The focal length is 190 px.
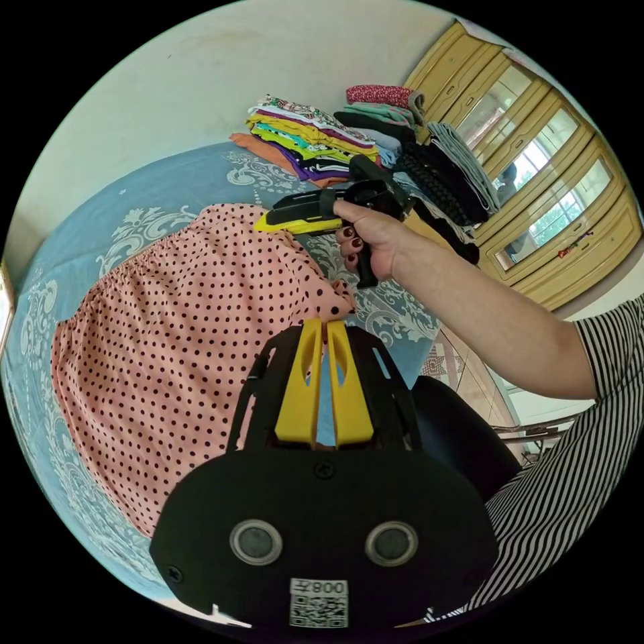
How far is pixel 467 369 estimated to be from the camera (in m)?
1.386

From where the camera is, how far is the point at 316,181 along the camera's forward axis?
51.3 centimetres

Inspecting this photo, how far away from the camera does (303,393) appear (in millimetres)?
77

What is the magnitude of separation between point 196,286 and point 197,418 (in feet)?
0.671

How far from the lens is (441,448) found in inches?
11.35

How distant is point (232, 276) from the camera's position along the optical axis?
11.15 inches

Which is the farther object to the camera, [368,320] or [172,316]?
[368,320]

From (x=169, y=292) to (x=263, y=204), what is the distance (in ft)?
1.074

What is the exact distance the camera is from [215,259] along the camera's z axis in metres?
0.280

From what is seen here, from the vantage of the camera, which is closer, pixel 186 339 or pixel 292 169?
pixel 186 339

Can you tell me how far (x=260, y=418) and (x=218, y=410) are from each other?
0.206 meters

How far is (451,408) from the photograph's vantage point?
31.9 cm

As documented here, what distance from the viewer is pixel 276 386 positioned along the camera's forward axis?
7.9cm

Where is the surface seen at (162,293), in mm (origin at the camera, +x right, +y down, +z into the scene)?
(-274, -58, 245)

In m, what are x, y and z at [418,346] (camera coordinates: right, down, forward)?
(0.214, 0.042, 0.396)

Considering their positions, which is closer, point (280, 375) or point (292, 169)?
point (280, 375)

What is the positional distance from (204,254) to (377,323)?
0.361 m

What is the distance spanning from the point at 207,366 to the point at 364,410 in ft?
0.826

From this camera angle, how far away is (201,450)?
18.3 centimetres

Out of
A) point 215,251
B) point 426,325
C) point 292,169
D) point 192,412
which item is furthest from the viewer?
point 292,169

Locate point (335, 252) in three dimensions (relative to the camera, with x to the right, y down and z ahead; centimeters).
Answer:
(2.6, -17.8, 42.4)

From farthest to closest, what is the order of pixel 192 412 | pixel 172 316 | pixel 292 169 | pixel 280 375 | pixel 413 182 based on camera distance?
pixel 413 182 → pixel 292 169 → pixel 172 316 → pixel 192 412 → pixel 280 375

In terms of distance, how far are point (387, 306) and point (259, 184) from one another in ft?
1.654
